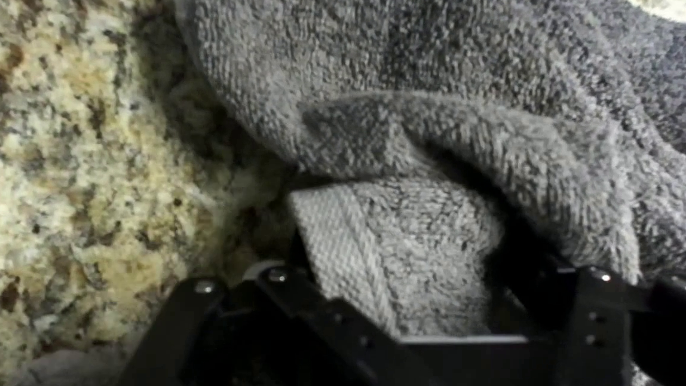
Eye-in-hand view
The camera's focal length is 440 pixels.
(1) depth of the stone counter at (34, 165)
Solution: The depth is 15.5 cm.
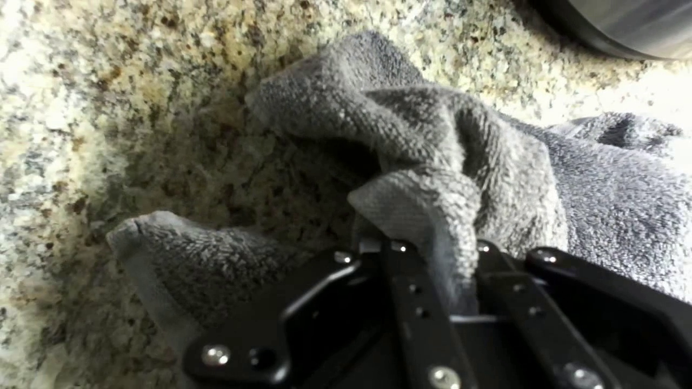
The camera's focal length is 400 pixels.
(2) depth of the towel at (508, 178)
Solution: The depth is 14.0 cm.
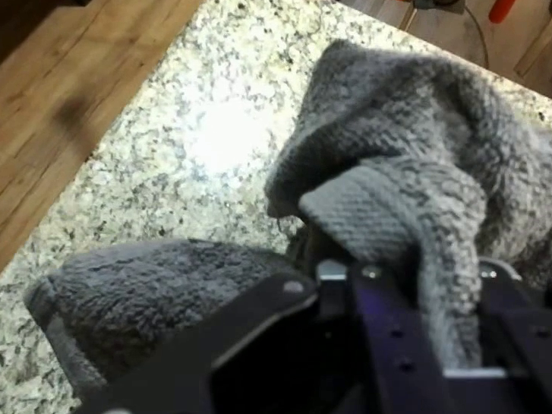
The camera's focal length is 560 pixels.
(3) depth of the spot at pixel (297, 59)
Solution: The depth is 47.9 cm.
